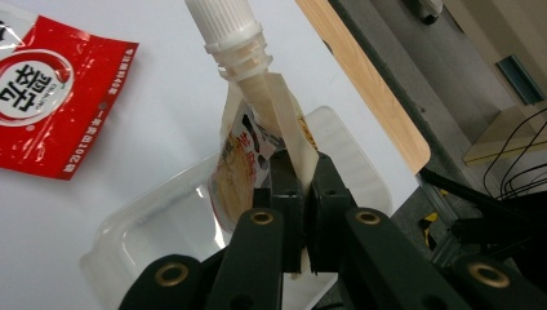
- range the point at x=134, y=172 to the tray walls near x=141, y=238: 64 mm
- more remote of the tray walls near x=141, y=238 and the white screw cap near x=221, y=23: The tray walls
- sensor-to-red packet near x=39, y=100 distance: 253 mm
